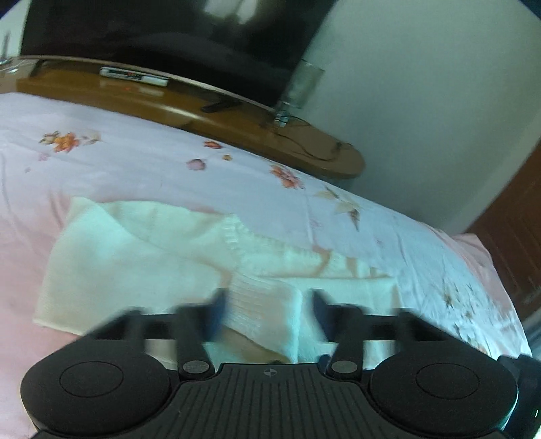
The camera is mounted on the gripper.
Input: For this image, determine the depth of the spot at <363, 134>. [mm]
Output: 1114 mm.
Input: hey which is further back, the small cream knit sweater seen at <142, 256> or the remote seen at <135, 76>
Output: The remote.
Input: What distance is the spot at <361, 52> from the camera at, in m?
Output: 0.840 m.
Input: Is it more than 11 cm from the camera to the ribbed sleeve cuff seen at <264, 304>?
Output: Yes.
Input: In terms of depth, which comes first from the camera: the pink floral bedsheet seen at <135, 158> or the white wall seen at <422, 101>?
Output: The pink floral bedsheet.
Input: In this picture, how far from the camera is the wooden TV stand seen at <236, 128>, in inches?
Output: 28.4 in.
